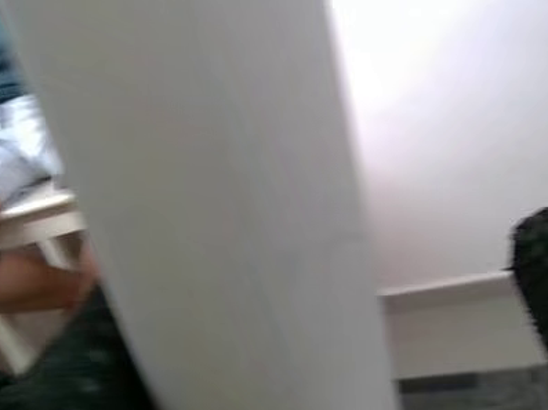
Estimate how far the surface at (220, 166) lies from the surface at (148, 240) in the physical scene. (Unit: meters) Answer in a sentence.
The actual distance between the surface at (148, 240) and the surface at (220, 166) is close to 0.013 m.
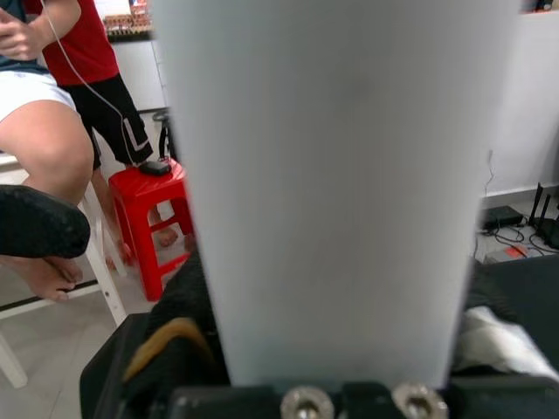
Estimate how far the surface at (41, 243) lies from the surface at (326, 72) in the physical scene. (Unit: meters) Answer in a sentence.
The actual distance between the surface at (326, 72) and the surface at (41, 243) is close to 0.168 m.
